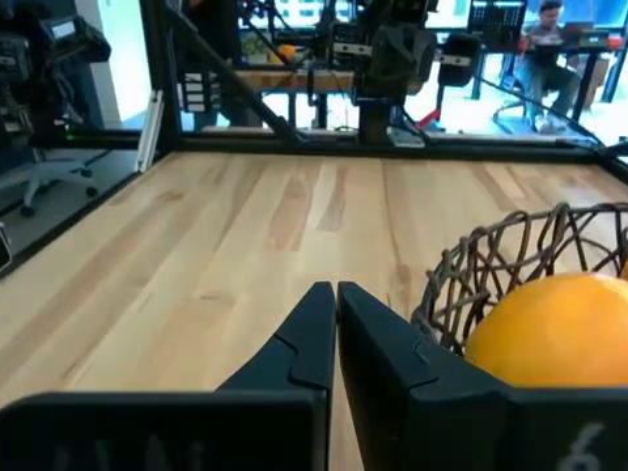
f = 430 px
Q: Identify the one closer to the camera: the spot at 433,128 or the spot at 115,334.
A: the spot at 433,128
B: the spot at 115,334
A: B
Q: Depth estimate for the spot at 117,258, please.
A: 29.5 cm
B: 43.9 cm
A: B
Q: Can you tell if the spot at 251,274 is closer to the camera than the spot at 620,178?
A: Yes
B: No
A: A
